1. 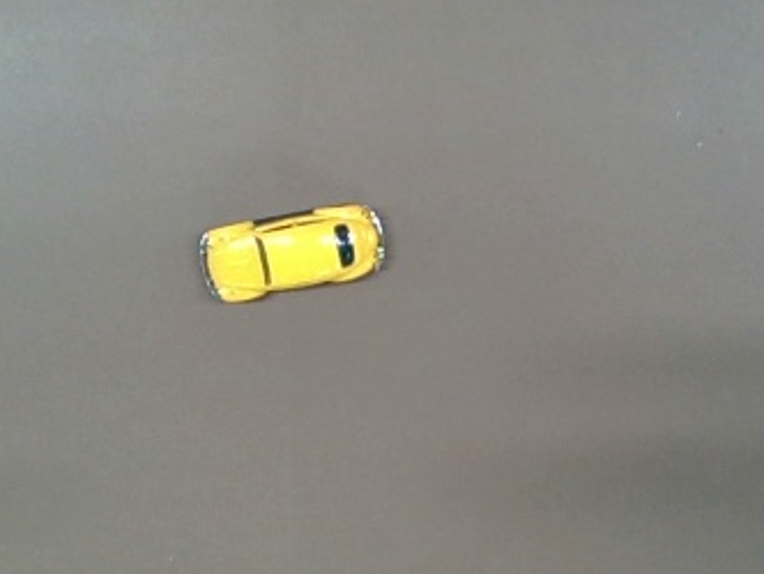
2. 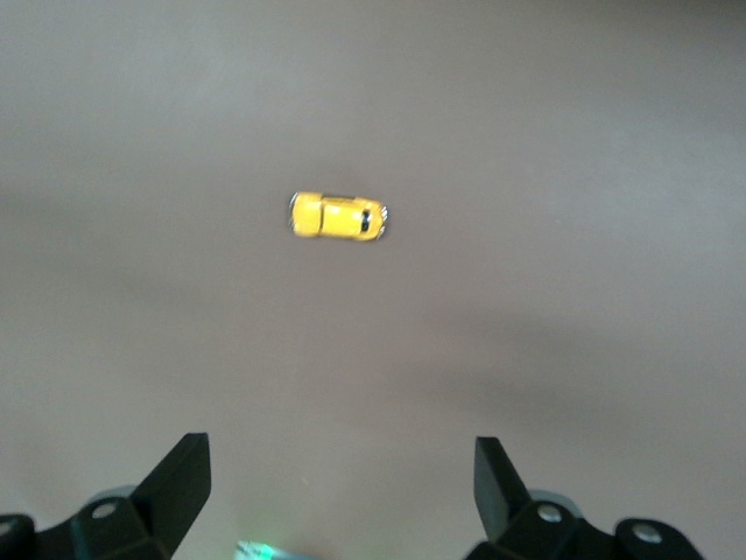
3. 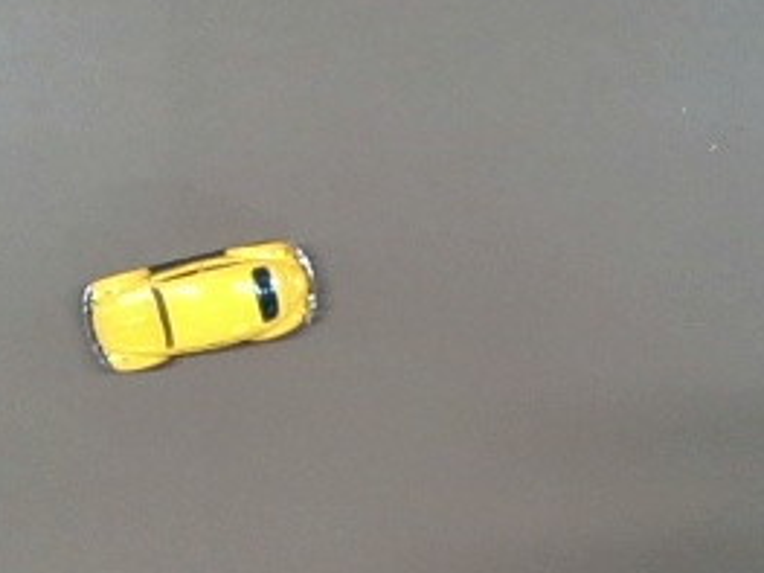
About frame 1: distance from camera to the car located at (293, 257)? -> about 53.0 cm
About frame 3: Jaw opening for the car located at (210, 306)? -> about 4.4 cm
